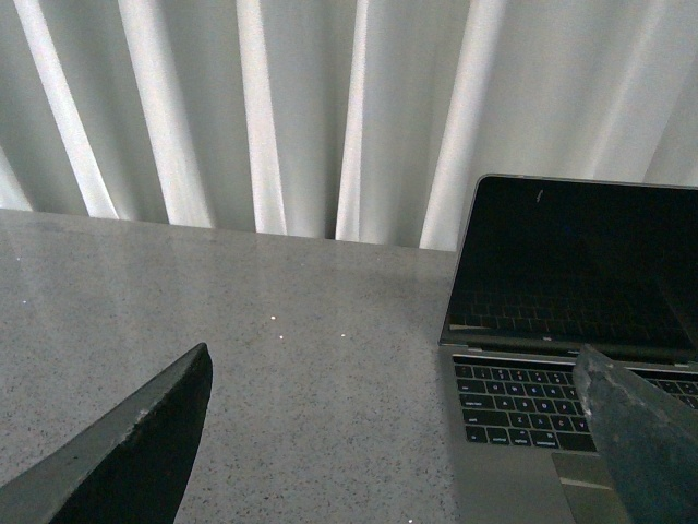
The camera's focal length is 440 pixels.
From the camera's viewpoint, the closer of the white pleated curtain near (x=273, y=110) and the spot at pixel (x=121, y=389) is the spot at pixel (x=121, y=389).
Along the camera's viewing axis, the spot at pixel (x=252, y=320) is 503 millimeters out.
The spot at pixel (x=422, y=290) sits 571 millimeters from the camera.
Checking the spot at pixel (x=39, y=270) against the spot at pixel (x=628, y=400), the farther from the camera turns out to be the spot at pixel (x=39, y=270).
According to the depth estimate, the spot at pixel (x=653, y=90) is 509 millimeters from the camera.
